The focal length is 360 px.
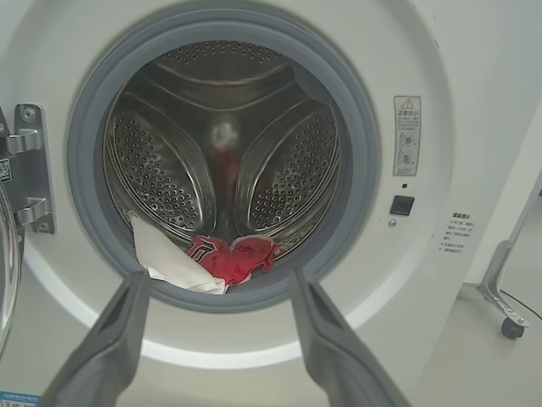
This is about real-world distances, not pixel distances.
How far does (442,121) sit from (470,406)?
23.31 inches

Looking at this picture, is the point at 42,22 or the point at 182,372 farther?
the point at 182,372

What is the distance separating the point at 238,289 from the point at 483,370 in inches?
26.26

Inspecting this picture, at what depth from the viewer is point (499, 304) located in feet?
3.181

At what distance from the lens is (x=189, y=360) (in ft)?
1.195

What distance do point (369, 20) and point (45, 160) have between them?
288mm

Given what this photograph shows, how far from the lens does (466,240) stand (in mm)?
371

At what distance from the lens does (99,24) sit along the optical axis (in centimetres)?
24.8

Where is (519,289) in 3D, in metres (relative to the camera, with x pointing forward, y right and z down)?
(1.158, 0.727, 0.255)

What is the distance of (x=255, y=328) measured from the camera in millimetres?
366

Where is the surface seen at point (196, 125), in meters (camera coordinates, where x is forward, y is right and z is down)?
(0.526, -0.109, -0.115)

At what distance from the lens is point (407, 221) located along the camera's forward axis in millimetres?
376

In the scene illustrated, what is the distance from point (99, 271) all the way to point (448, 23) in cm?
36.4

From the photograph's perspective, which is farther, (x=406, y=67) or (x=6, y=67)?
(x=406, y=67)

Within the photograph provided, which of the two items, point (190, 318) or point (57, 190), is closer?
point (57, 190)

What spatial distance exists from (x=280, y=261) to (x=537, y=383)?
712mm

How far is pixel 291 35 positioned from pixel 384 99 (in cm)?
10.1

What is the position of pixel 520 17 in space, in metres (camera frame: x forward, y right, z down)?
(0.315, 0.197, -0.147)

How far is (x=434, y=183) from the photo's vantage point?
14.35 inches

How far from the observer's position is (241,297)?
1.183ft

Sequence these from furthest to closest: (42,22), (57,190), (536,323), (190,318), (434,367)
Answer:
(536,323)
(434,367)
(190,318)
(57,190)
(42,22)

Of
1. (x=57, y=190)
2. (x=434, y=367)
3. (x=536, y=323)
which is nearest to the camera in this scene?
(x=57, y=190)

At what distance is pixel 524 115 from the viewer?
13.47 inches
